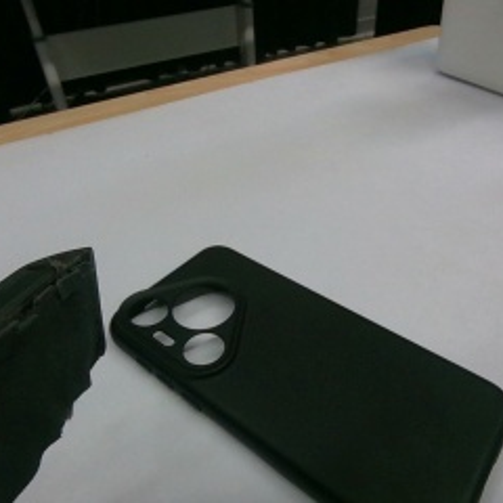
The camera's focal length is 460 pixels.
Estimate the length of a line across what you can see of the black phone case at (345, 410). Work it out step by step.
Physical size ≈ 16.2 cm
Edge pixels: (128, 299), (482, 481)
Size in the image = √((482 - 128)² + (481 - 299)²) = 398 px
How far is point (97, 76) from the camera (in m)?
1.61
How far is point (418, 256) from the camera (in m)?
0.25
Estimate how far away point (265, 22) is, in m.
2.26
